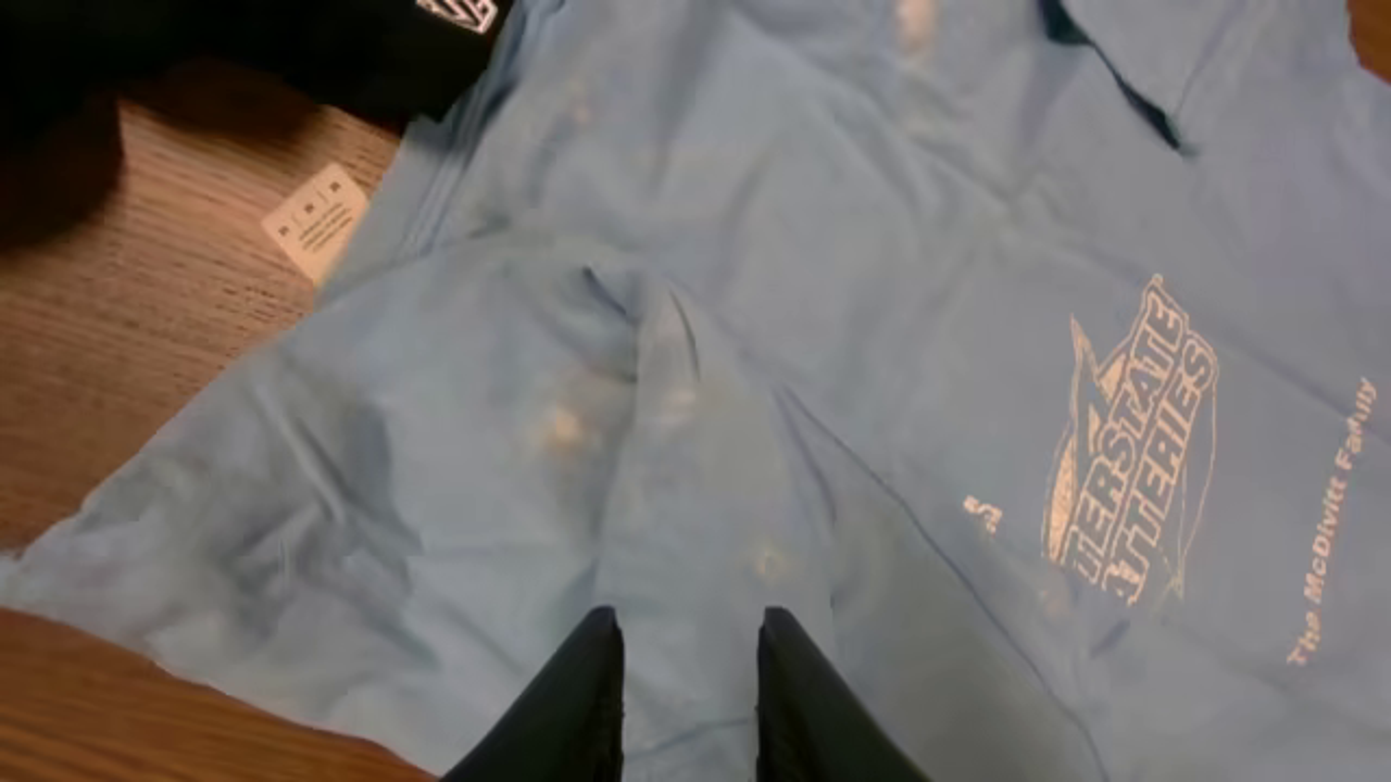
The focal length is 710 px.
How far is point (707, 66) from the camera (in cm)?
20.8
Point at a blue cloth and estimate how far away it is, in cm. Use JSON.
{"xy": [809, 329], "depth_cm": 20.6}
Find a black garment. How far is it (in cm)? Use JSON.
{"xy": [383, 61], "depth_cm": 17.6}
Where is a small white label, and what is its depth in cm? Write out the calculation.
Pixel: (311, 224)
Endpoints: (287, 255), (360, 190)
Size in pixels = sqrt((360 - 287)^2 + (255 - 190)^2) = 98 px
Actual size ≈ 2.6 cm
Depth = focal length * actual size / size in pixels = 710 * 2.6 / 98 = 18.8 cm
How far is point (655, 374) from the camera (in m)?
0.191
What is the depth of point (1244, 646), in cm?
22.0
